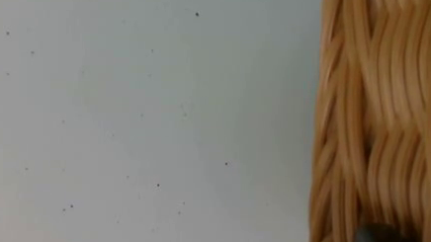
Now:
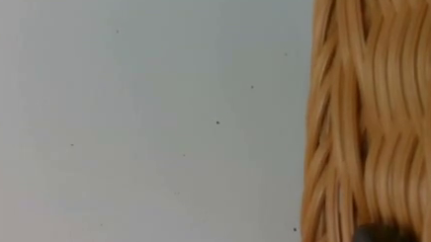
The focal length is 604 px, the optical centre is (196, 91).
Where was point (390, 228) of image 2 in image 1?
on the gripper
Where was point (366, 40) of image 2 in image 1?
moved
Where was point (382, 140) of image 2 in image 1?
moved
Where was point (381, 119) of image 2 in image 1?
moved
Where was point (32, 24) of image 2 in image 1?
out of view
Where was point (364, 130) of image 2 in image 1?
moved
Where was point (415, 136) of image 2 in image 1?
moved
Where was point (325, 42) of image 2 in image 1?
moved
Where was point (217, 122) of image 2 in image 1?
out of view
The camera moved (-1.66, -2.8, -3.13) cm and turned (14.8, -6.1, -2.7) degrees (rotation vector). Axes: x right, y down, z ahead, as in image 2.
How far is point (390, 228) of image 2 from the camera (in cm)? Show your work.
In image 1: it moves with the camera, so can't triangulate
Estimated depth: about 11.4 cm
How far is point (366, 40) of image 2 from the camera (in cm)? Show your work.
In image 1: it moved, so can't triangulate
Estimated depth: about 13.6 cm
